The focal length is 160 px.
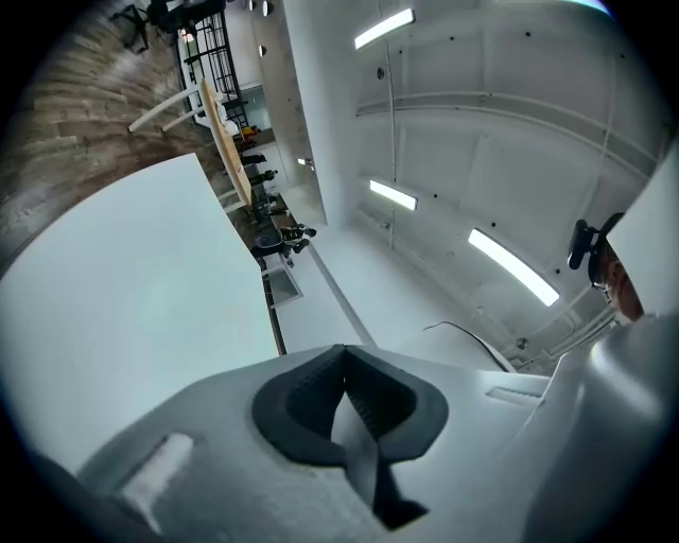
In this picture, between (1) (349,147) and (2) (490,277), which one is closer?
(2) (490,277)

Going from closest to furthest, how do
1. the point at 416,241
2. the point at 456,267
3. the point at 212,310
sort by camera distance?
the point at 212,310
the point at 456,267
the point at 416,241

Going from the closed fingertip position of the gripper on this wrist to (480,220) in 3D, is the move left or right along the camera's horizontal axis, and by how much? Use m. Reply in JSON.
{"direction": "right", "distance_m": 1.862}

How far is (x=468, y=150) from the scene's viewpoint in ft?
4.667

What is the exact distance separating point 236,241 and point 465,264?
9.268 ft

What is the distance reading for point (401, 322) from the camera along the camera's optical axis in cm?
237.1

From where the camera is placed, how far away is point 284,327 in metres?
2.725

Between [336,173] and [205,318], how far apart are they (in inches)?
156.65

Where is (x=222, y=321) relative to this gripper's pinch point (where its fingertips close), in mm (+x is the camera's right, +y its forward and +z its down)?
(-229, 140, 46)

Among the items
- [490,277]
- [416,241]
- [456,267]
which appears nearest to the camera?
[490,277]

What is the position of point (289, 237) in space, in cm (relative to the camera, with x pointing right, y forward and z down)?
(-88.4, 261.9, -53.7)

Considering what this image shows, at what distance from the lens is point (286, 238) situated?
2610 millimetres

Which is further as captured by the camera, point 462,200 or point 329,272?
point 329,272

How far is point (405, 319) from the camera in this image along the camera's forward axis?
2.390 m

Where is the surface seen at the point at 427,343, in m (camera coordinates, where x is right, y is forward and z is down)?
(1.268, 2.075, 1.106)

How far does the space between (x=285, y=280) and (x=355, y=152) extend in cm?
338.8

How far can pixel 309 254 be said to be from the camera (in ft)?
12.987

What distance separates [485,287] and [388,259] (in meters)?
1.866

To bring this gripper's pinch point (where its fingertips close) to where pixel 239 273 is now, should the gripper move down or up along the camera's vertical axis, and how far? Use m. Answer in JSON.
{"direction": "up", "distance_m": 0.039}

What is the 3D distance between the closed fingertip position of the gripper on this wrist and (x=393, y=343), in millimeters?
2462

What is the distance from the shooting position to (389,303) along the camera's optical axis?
8.616 feet

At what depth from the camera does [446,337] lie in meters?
2.047

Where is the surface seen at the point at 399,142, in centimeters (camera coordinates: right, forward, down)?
(103.5, 231.9, -224.3)

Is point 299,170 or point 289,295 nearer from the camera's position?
point 289,295

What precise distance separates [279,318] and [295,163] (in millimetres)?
5630

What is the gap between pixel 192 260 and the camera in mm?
228

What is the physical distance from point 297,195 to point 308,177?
78.8 centimetres
